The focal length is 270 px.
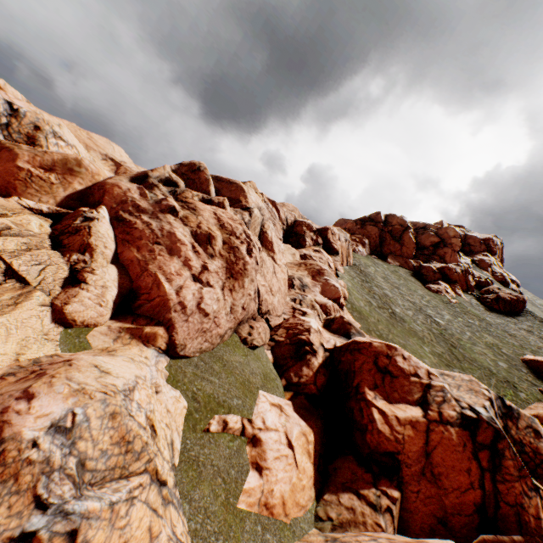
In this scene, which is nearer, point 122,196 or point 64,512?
point 64,512

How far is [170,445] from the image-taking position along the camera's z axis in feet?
23.6

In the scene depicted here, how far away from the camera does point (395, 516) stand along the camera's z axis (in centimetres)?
892

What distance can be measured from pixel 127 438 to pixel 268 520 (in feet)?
16.7

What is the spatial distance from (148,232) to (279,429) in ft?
30.2

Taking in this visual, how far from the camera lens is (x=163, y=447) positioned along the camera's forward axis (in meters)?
6.62

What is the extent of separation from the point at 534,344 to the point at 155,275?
53.4m

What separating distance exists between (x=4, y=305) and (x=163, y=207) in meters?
6.78

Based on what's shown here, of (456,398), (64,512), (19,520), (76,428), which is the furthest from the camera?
(456,398)

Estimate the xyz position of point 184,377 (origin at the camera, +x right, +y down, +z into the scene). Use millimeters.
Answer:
(-2975, 3643, 9289)

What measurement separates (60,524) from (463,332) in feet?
152

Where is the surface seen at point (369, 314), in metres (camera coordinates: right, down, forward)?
(11.58, 5.06, 32.09)

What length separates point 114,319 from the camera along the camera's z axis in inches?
367

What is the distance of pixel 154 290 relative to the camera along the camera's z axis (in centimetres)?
1009

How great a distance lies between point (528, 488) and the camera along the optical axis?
10.0 metres

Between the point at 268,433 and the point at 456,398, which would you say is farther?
the point at 456,398

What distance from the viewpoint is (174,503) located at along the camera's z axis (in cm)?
613

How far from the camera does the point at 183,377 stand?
9.27 meters

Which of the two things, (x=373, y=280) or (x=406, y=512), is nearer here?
(x=406, y=512)

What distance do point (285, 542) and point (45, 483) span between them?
660cm

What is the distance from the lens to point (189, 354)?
9984 mm

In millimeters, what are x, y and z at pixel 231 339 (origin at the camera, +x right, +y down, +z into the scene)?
(-1772, 3003, 11938)

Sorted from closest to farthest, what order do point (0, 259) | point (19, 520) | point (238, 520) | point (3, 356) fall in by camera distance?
point (19, 520) → point (3, 356) → point (238, 520) → point (0, 259)
